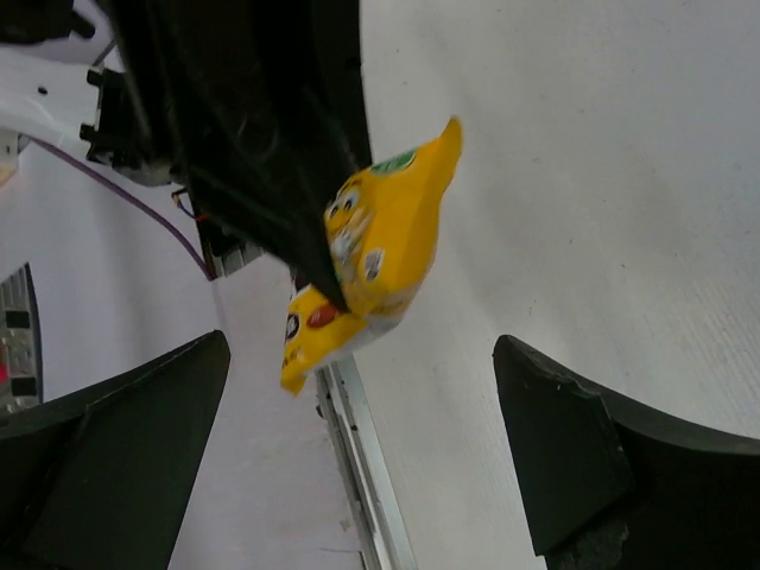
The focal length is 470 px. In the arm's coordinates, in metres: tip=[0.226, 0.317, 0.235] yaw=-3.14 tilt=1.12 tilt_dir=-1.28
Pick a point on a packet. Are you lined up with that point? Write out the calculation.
Packet: at (381, 219)
Spot straight below the gripper: (523, 357)
Error right in the image ~ 0.013 m (measured parallel to the ground, though from here the point appears left of the landing spot)
Error up in the image ~ 0.037 m
Image right, in the arm's axes = (cos(yaw), sin(yaw)) = (cos(-3.14), sin(-3.14)) = (-1.000, -0.002)
Image up, in the arm's axes = (-sin(yaw), cos(yaw)) = (0.002, -1.000)
Move = error right * image right + error up * image up = 0.013 * (-1.000, -0.002) + 0.037 * (0.002, -1.000) = (-0.013, -0.037) m
New position = tip + move = (0.226, 0.317) + (-0.013, -0.037) = (0.213, 0.280) m
Length of the move = sqrt((-0.013)**2 + (-0.037)**2) = 0.039 m
Lined up (within 0.02 m)? 0.039 >= 0.02, so no
